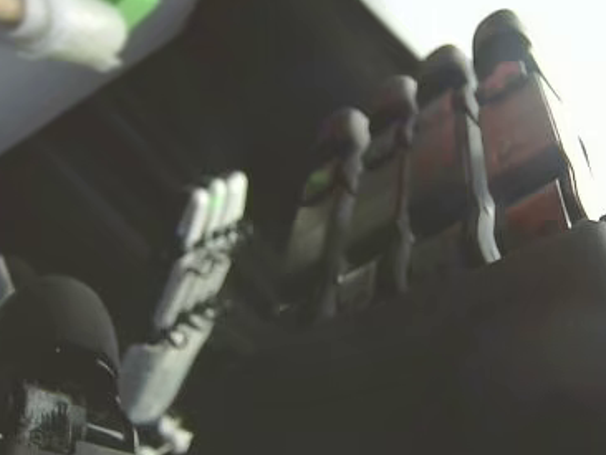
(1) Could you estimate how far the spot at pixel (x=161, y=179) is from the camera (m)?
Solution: 0.965m
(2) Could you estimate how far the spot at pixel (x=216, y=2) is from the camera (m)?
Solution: 0.927m
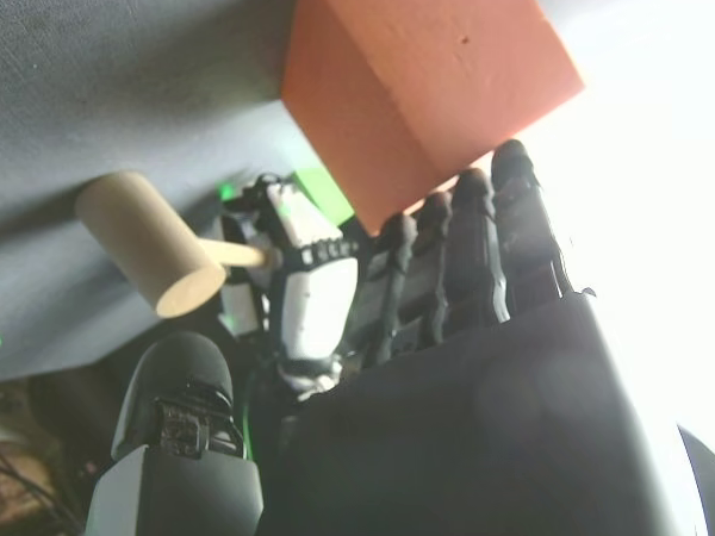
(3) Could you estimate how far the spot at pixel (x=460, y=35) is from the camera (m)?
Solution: 0.170m
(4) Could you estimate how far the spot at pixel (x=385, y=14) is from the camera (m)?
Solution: 0.165m
